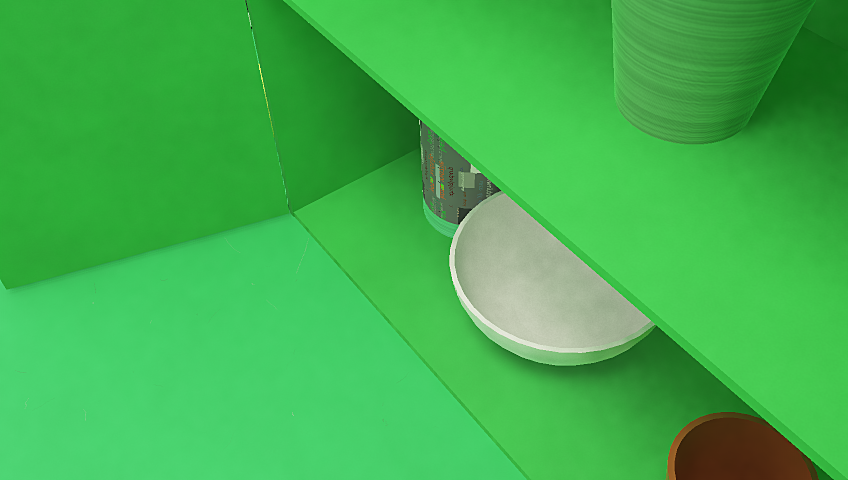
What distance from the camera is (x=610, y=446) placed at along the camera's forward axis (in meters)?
0.487

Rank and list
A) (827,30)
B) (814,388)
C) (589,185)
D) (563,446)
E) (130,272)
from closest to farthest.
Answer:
1. (814,388)
2. (589,185)
3. (827,30)
4. (563,446)
5. (130,272)

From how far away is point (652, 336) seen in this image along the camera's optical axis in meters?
0.536

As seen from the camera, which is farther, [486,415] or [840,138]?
[486,415]

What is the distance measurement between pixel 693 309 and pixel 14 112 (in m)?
0.388

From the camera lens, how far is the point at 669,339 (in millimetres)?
534

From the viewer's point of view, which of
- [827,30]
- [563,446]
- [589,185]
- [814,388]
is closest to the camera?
[814,388]

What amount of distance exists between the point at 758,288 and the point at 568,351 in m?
0.174

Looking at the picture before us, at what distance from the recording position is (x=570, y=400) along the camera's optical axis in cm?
50.8

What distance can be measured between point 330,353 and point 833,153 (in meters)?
0.312

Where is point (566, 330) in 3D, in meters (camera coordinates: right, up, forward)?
(0.088, -0.056, 0.536)

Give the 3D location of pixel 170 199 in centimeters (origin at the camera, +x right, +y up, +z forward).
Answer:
(-16.7, 2.7, 57.3)

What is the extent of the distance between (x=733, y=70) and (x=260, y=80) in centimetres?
30.2

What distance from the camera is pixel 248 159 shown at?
0.572 metres

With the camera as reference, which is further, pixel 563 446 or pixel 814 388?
pixel 563 446

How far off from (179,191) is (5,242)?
11.2cm

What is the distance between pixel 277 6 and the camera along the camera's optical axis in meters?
0.503

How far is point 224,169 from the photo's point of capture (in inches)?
22.49

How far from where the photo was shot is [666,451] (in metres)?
0.484

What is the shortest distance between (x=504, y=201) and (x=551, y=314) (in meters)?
0.078

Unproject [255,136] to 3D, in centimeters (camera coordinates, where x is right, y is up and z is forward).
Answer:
(-10.9, 6.7, 56.1)

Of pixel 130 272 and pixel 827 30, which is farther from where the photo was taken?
pixel 130 272

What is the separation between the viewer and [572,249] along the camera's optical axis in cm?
32.7
